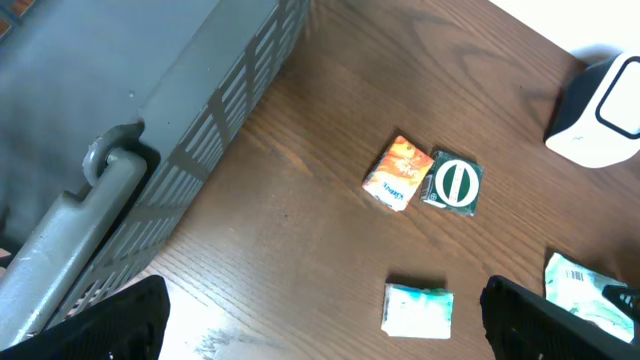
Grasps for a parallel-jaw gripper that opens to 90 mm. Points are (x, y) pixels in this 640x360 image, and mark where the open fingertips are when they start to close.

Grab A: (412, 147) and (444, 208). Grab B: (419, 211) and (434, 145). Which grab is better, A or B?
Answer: B

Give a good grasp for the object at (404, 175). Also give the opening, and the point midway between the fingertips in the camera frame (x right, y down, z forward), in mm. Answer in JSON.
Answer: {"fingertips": [[413, 207], [430, 144]], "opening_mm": 83, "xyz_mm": [122, -6, 400]}

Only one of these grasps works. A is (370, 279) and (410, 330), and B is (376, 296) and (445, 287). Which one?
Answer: B

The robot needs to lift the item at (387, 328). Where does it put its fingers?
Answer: [[409, 340], [413, 276]]

